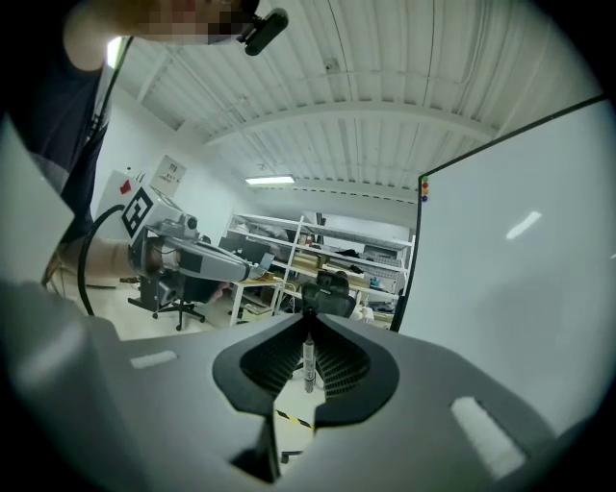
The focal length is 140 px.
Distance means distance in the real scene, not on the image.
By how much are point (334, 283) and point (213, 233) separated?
9.173ft

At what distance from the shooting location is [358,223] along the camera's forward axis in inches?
181.93

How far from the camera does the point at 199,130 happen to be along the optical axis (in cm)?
186.3

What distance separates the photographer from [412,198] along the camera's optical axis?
2.208 m

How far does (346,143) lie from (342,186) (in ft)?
3.210

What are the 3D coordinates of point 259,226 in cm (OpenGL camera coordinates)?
(-132.5, 41.0, -372.8)

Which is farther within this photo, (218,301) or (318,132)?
(218,301)

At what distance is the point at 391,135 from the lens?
4.500 feet

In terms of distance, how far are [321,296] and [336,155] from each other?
2014 mm

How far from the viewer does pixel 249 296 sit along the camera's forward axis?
2.593 m

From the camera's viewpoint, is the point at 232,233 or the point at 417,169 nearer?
the point at 417,169

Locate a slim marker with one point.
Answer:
(308, 363)

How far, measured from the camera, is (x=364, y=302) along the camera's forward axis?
191.0cm

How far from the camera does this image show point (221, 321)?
1702mm

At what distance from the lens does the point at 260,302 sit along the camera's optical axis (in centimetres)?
240.4

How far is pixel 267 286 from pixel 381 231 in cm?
376.0

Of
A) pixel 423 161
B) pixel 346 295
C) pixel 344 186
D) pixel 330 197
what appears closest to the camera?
pixel 346 295

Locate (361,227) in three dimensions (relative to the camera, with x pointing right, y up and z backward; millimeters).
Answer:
(1691, 473, -4576)
